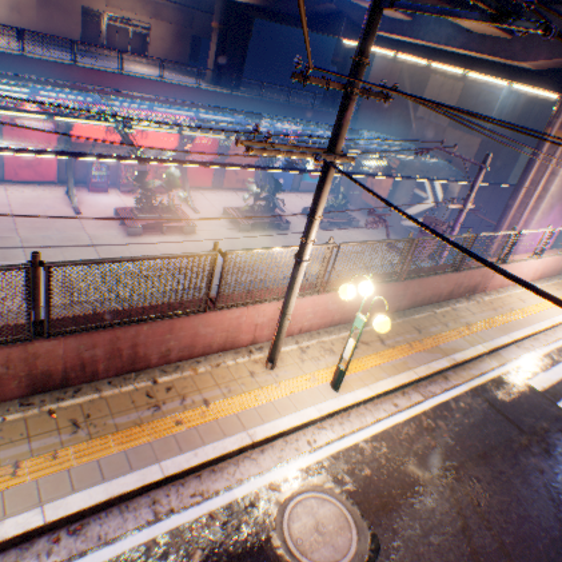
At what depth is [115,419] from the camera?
649cm

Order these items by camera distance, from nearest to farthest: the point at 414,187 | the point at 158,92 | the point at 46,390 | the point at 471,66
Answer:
the point at 46,390 < the point at 471,66 < the point at 158,92 < the point at 414,187

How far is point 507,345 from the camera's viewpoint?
11.3 m

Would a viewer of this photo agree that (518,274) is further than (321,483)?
Yes

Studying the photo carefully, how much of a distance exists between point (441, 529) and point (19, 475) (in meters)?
5.77

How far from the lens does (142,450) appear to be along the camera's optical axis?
20.2ft

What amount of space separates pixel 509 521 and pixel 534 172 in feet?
48.0

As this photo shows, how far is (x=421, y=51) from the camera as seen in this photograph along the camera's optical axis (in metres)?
21.2

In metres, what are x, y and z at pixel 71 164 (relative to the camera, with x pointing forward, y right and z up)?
(25.37, -12.16, 6.85)

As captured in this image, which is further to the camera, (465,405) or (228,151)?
(228,151)

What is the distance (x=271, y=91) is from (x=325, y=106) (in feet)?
24.5

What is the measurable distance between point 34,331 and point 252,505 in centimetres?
376

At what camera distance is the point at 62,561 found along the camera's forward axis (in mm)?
5039

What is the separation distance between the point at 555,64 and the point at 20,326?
1936 centimetres

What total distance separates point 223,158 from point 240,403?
2748cm

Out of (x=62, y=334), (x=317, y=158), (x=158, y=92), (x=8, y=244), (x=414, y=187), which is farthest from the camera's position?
(x=414, y=187)

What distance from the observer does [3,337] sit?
599 centimetres

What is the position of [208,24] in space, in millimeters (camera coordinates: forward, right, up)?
(45671, -7711, 27910)

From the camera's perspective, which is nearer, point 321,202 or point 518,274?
point 321,202

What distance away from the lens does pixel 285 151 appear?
5.51 metres

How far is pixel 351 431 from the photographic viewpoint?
7586 millimetres

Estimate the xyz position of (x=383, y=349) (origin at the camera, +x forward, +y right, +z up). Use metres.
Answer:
(9.59, 2.34, -1.51)

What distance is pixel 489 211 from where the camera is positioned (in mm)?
33897
